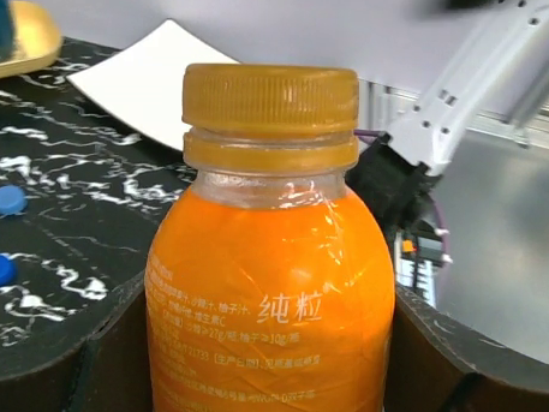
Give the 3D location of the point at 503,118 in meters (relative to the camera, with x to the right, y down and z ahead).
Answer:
(0.383, -0.146, 0.778)

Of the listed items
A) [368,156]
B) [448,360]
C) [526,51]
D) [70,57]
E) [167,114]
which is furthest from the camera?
[70,57]

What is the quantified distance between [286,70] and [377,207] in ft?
1.331

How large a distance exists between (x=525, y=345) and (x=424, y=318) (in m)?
0.516

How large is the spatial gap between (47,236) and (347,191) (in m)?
0.479

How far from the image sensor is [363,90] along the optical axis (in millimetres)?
767

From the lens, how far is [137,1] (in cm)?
73.4

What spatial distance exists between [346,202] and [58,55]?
27.94 inches

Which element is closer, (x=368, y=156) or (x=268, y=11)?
(x=368, y=156)

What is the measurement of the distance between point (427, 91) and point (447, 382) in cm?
41.5

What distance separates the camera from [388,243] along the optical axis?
21.37 inches

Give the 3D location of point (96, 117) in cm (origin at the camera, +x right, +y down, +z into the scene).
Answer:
(-23.8, -11.9, 63.2)

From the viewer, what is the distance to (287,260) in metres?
0.093

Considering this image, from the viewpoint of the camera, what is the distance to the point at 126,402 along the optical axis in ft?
0.226

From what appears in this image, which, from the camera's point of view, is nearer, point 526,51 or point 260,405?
point 260,405

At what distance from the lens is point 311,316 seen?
9.2 centimetres

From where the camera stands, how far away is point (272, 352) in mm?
92

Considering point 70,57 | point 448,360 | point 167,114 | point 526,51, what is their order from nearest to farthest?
point 448,360
point 526,51
point 167,114
point 70,57

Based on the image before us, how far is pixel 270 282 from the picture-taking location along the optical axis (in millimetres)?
91

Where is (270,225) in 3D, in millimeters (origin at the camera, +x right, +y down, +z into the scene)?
(-1, 4, 95)

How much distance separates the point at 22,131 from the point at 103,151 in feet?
0.348

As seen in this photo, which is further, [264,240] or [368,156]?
[368,156]

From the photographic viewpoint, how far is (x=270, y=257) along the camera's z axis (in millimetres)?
92
